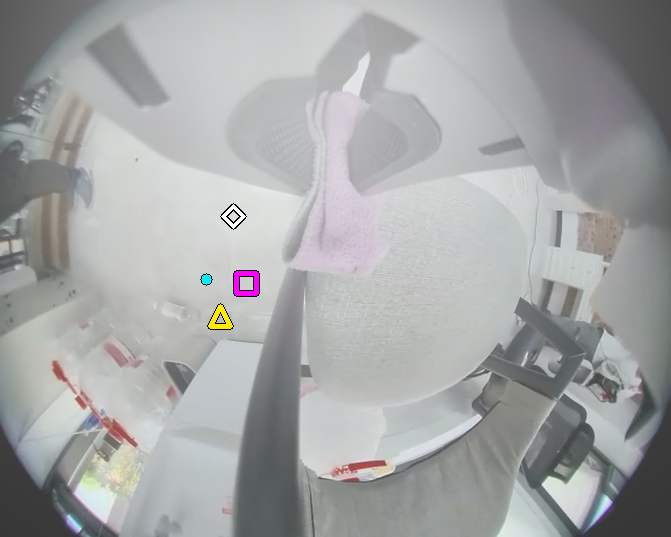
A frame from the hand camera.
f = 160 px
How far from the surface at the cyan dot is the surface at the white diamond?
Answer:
Best guess: 28 cm.
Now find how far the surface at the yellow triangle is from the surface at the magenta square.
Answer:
Around 20 cm.
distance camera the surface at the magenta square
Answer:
The camera is 57 cm from the surface at the magenta square.
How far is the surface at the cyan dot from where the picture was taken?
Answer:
54 cm from the camera.
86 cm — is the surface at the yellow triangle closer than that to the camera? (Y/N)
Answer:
Y
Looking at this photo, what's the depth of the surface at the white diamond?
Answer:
Depth: 50 cm.
